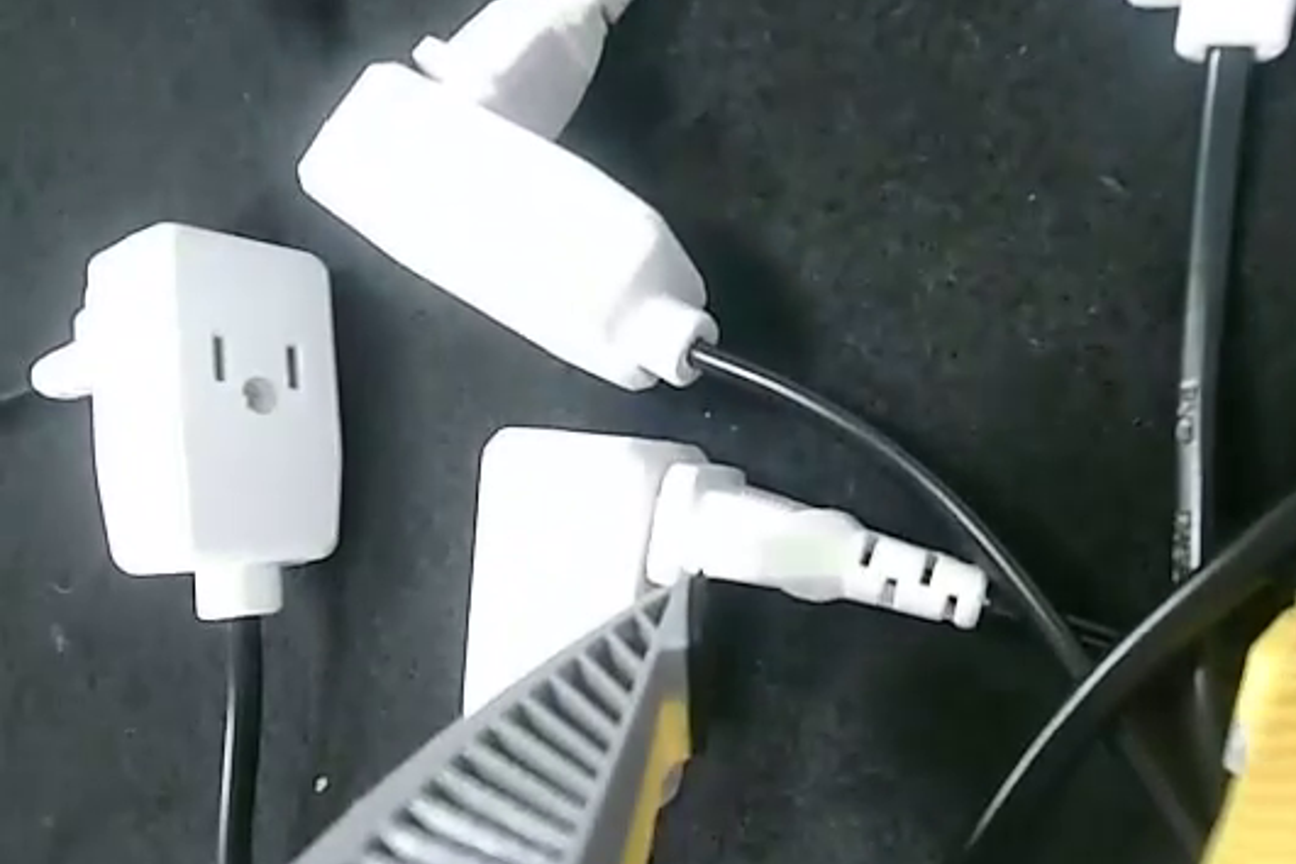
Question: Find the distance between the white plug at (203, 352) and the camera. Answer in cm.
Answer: 15.5

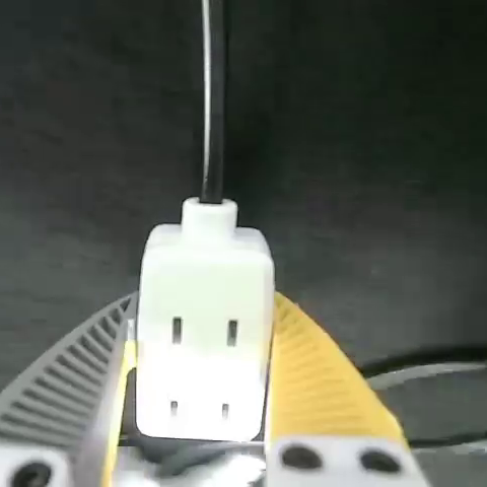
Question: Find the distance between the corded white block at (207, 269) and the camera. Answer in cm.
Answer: 10.8

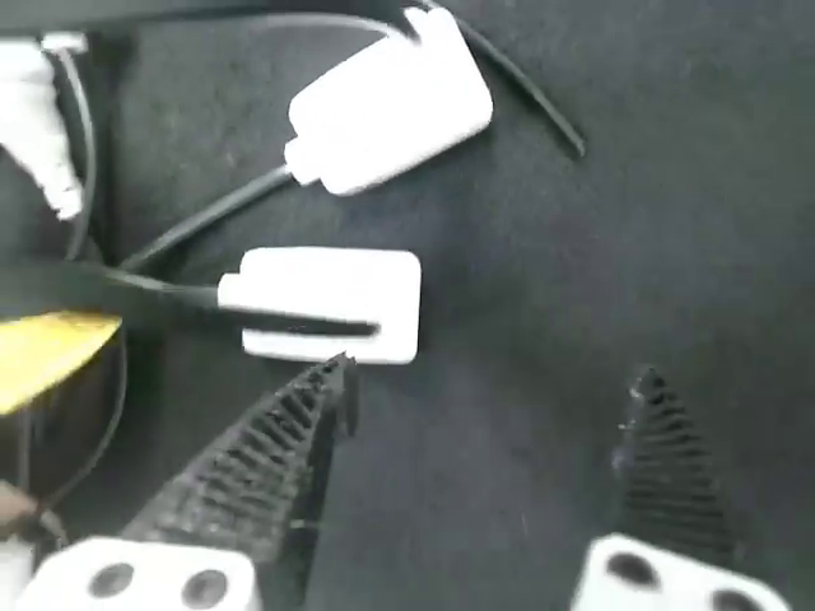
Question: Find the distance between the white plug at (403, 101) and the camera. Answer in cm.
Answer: 15.4

